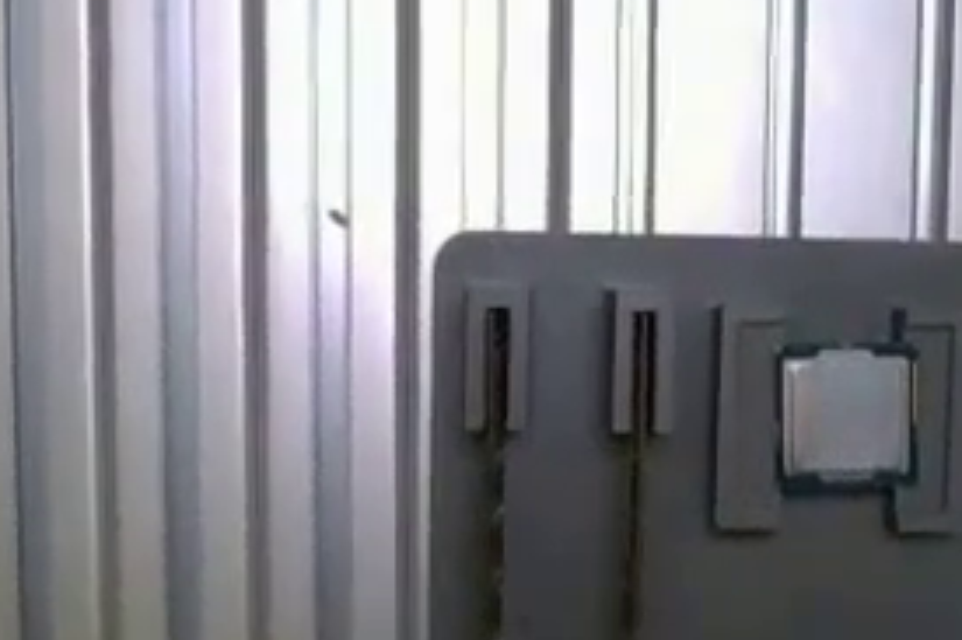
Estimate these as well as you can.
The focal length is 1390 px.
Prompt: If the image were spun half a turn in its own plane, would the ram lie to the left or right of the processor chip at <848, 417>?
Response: Right.

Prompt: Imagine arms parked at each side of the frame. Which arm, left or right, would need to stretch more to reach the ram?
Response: Left.

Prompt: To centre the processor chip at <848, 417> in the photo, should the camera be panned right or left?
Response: Right.

